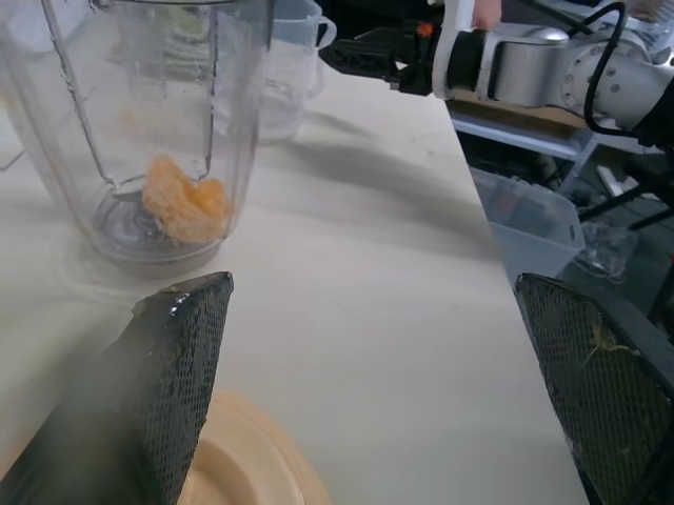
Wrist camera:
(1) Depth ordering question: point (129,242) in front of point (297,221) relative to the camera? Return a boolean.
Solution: true
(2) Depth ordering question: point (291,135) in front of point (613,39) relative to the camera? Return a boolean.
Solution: false
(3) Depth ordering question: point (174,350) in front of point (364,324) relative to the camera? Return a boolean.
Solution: true
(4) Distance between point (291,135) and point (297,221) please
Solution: 0.133 m
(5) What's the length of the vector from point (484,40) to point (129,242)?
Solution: 0.307 m
